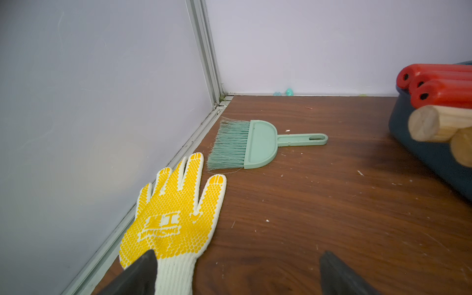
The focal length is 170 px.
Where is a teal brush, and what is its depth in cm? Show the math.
Location: (248, 142)
Edge pixels: (214, 144), (327, 140)
Size in the image = √((327 - 214)² + (144 - 140)²) = 113 px
Physical size ≈ 19.6 cm
Distance from the camera = focal length · physical size / size in the image = 170 · 19.6 / 113 = 29.5 cm
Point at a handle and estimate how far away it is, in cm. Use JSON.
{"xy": [308, 138], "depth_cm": 28.7}
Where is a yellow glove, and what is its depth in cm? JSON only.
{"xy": [172, 226], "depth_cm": 20.5}
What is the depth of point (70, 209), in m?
0.211
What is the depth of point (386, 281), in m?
0.146
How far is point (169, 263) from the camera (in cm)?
17.5
